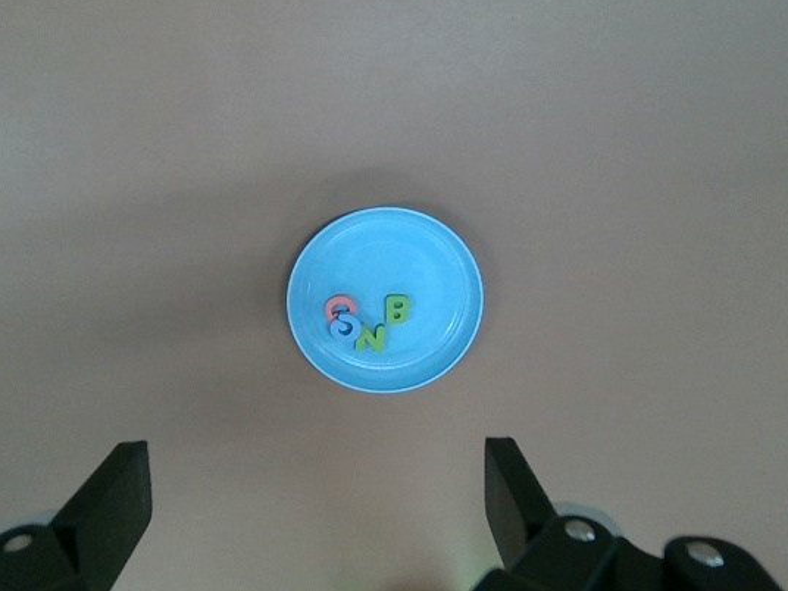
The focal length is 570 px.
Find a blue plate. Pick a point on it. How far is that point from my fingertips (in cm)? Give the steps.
Where the fingertips would meet: pixel (317, 449), depth ~ 16.4 cm
Blue plate: pixel (399, 275), depth ~ 58.7 cm
Ahead = object depth - fingertip depth = 58.7 - 16.4 = 42.3 cm
Right of the fingertips ~ 5.7 cm
Down from the fingertips ~ -2.5 cm
Distance = sqrt(ahead**2 + right**2 + down**2) = sqrt(42.3**2 + 5.7**2 + (-2.5)**2) = 42.8 cm
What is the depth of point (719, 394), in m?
0.628
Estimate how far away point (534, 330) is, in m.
0.607
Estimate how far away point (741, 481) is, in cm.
65.5
